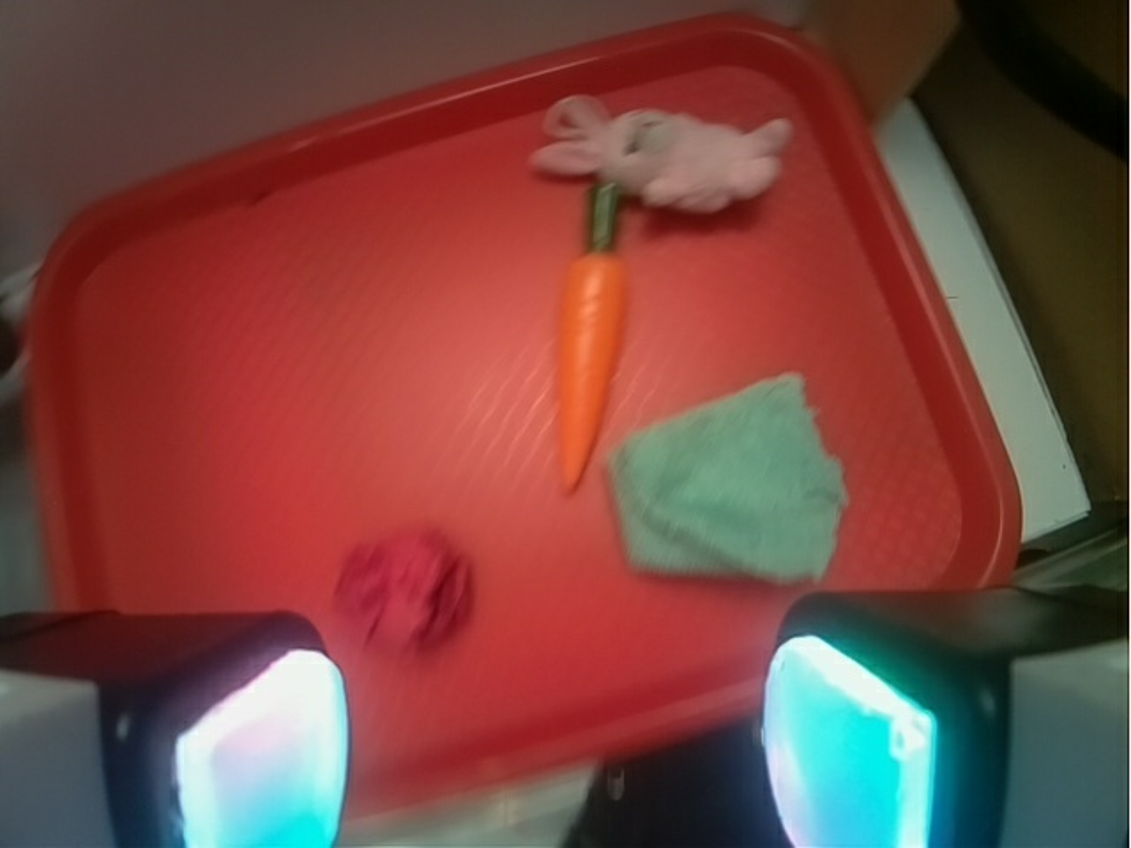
If the red tray seen at 283,354 were picked up and set down at the pink plush bunny, it would have traveled across the image to the right.
For the folded pale blue cloth seen at 730,481 to get to the red tray seen at 283,354, it must be dragged across the image to the left.
direction to move the red crumpled cloth ball to reach the folded pale blue cloth seen at 730,481, left or right: right
In image terms, the vertical direction the red crumpled cloth ball must move to reach the carrot is up.
If the red crumpled cloth ball were picked up and set down at the carrot, it would have traveled across the image to the right.
